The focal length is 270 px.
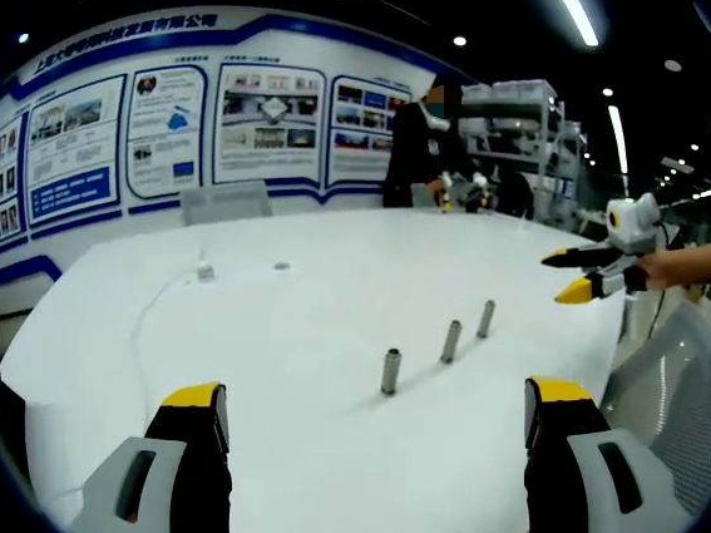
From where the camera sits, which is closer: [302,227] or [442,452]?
[442,452]

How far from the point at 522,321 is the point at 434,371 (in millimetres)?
215

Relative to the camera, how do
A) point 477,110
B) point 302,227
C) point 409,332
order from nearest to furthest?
point 409,332 < point 302,227 < point 477,110

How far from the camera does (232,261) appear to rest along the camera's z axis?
59.2cm

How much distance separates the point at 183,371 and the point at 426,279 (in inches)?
18.72

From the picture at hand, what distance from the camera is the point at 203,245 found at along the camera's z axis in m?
0.694

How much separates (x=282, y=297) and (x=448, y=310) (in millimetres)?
285

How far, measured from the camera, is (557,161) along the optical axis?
2.090 m

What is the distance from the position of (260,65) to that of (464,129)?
2.560m

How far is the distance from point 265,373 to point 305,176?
222.2 cm

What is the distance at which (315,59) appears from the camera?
1846 millimetres

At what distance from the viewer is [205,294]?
0.436 metres

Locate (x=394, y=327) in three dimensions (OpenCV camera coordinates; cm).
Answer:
(5.6, 9.0, 38.0)

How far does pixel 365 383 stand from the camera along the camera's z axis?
0.274 m

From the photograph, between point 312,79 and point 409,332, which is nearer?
point 409,332

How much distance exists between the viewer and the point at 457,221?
120.2 centimetres

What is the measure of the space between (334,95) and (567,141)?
283.3cm

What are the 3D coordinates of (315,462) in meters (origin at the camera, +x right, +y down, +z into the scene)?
(-0.037, 0.166, 0.179)

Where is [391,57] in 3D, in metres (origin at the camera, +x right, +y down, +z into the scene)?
(0.349, -2.232, 2.169)

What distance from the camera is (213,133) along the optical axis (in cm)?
170.6

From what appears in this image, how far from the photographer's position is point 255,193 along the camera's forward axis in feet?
3.746

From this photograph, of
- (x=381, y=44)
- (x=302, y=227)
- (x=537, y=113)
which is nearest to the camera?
(x=302, y=227)

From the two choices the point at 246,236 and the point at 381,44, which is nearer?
the point at 246,236
